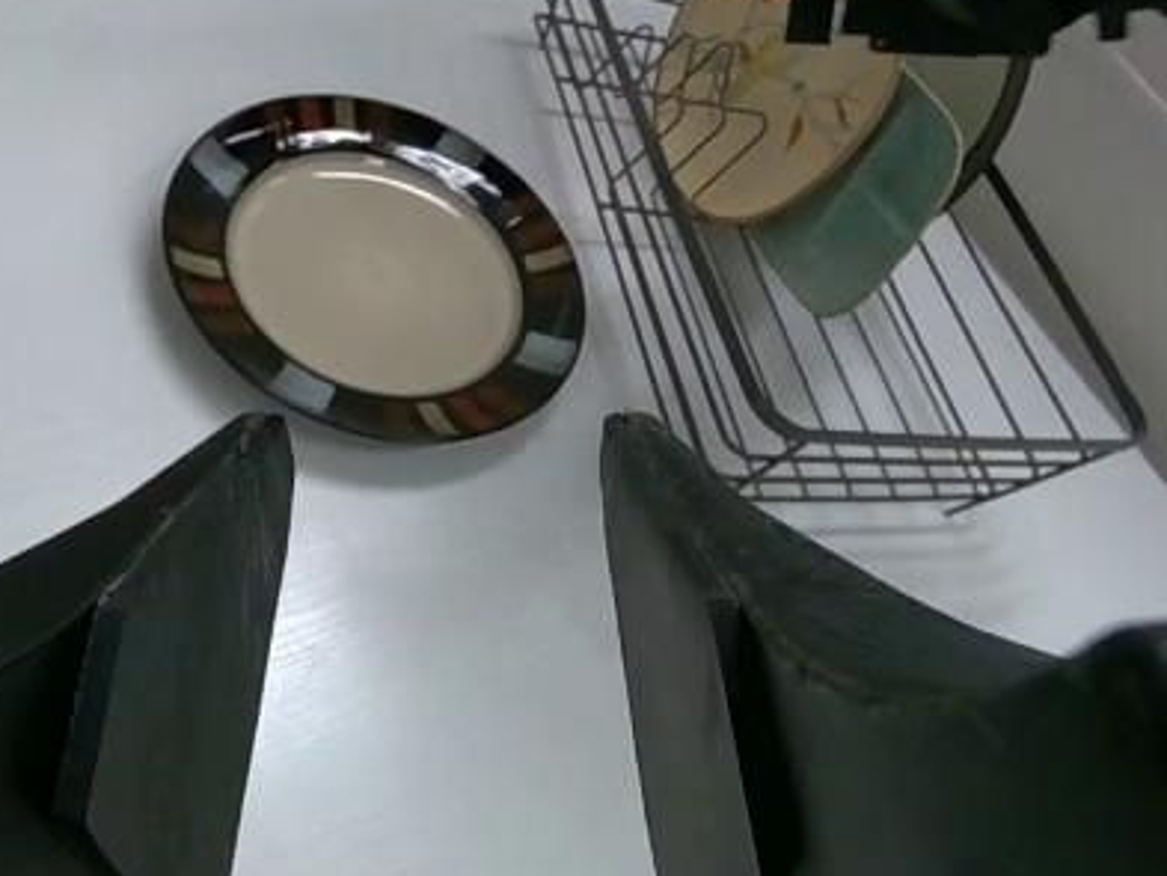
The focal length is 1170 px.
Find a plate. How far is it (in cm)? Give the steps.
Pixel: (363, 259)
Edge pixels: (176, 170), (569, 367)
Apparent size = √((569 − 176)² + (367 − 170)²) = 440 px
Actual size ≈ 21.6 cm
Distance = focal length × actual size ÷ apparent size = 1170 × 21.6 ÷ 440 = 57.4 cm
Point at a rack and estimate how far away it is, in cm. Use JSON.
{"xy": [948, 393], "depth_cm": 72.5}
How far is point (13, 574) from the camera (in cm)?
9.2
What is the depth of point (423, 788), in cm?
45.0
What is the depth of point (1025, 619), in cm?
62.6
